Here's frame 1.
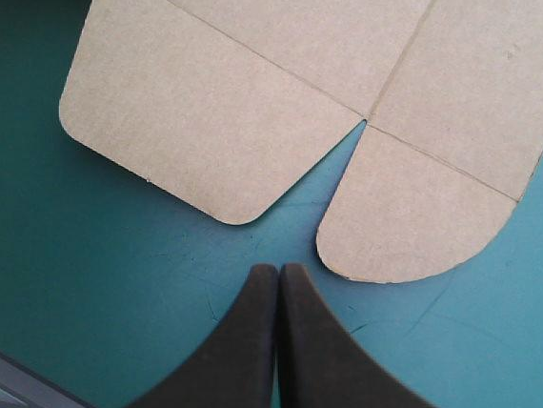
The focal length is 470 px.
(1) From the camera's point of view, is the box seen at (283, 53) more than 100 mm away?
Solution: Yep.
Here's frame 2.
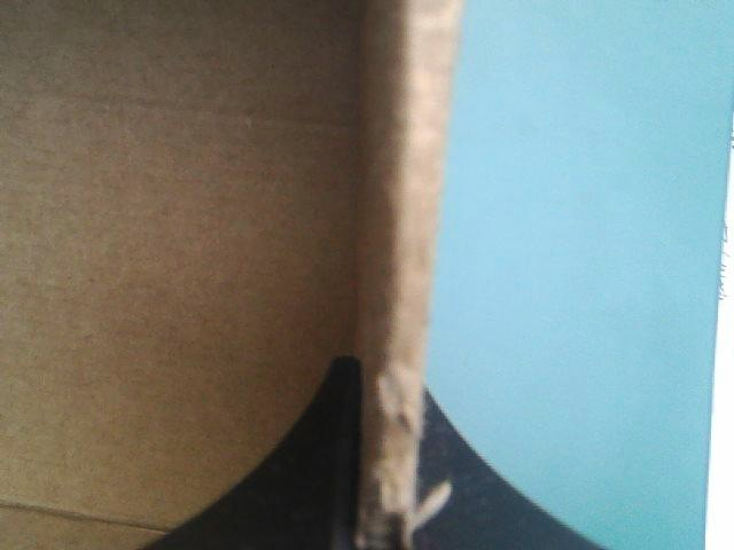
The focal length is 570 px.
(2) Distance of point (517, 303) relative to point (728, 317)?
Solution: 131 mm.
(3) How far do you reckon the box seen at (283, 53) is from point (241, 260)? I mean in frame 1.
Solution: 121 mm.
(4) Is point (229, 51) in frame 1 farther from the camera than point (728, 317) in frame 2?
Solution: Nope.
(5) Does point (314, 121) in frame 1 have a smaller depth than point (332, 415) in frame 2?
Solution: Nope.
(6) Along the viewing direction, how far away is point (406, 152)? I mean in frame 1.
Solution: 268 mm.
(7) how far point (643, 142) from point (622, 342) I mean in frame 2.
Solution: 106 mm.
